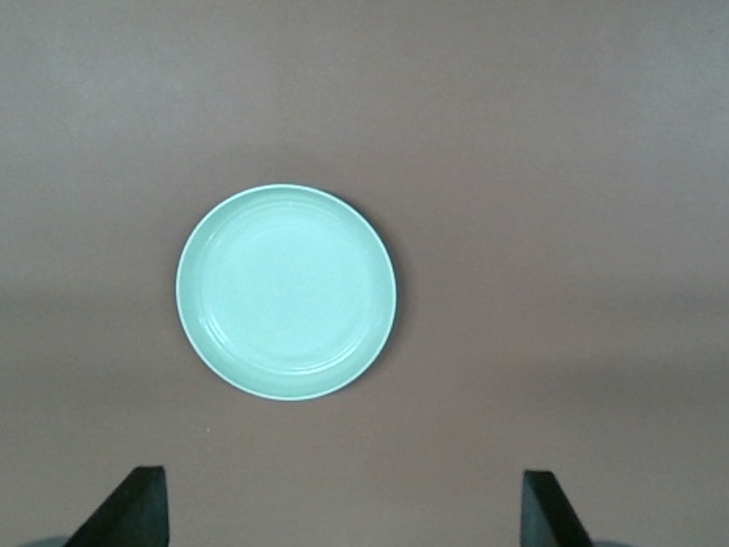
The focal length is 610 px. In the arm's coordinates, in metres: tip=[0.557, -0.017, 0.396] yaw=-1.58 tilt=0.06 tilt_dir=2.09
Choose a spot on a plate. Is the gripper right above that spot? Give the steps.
Plate: pixel (284, 281)
Spot straight below the gripper: (396, 265)
Error right in the picture ≈ -0.104 m
Error up in the picture ≈ -0.014 m
Picture right, in the arm's axes = (cos(yaw), sin(yaw)) = (cos(-1.58), sin(-1.58)) = (-0.009, -1.000)
Picture up, in the arm's axes = (-sin(yaw), cos(yaw)) = (1.000, -0.009)
Move = error right · picture right + error up · picture up = -0.104 · (-0.009, -1.000) + (-0.014) · (1.000, -0.009) = (-0.013, 0.104) m
Goal = tip + move = (0.557, -0.017) + (-0.013, 0.104) = (0.544, 0.087) m
Length of the move = √((-0.013)² + 0.104²) = 0.105 m
Lined up (within 0.02 m)? 0.105 ≥ 0.02, so no
